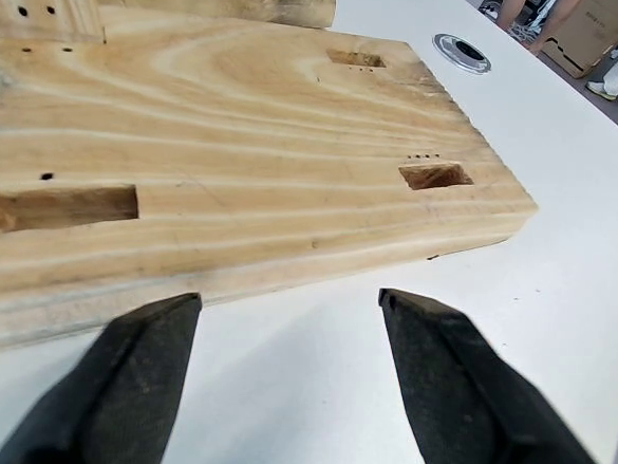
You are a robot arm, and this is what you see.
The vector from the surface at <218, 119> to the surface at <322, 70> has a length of 8 centimetres.
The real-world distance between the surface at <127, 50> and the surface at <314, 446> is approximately 19 centimetres.
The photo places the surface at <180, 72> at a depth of 15 centimetres.
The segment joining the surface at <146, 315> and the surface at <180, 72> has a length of 13 centimetres.
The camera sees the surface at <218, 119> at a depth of 15 centimetres.
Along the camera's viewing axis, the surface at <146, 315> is 7 centimetres out.
